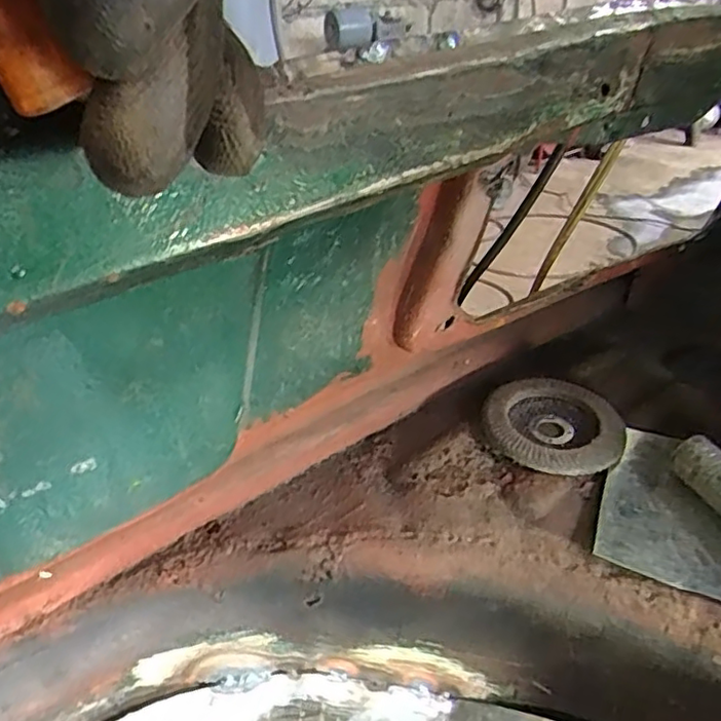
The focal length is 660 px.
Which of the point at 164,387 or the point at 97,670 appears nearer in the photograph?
the point at 164,387

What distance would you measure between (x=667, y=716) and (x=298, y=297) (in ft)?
0.947

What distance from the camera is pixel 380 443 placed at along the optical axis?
41.8 centimetres

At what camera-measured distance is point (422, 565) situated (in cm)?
35.1

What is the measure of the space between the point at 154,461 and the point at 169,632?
0.127m

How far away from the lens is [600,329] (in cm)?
51.7

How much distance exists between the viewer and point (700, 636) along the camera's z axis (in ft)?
1.036

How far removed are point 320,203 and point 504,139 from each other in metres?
0.080

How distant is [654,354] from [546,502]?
181 millimetres

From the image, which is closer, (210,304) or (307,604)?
(210,304)

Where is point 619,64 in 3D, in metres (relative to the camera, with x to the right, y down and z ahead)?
(0.099, -0.113, 0.253)

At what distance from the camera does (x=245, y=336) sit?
0.289 m

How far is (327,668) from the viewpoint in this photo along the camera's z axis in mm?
393

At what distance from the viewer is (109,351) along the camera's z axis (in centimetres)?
24.3

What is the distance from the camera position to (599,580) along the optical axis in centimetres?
33.8

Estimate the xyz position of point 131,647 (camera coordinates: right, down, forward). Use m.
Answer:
(-0.123, 0.155, 0.357)

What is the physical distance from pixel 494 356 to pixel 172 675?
29.0 centimetres

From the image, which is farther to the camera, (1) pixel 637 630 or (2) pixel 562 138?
(1) pixel 637 630

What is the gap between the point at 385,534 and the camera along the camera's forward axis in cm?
36.1

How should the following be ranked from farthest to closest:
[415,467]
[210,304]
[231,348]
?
[415,467] → [231,348] → [210,304]

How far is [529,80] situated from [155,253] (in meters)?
0.142

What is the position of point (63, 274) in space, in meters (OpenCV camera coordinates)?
(-0.066, -0.019, 0.146)

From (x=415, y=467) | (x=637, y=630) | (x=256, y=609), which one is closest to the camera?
(x=637, y=630)
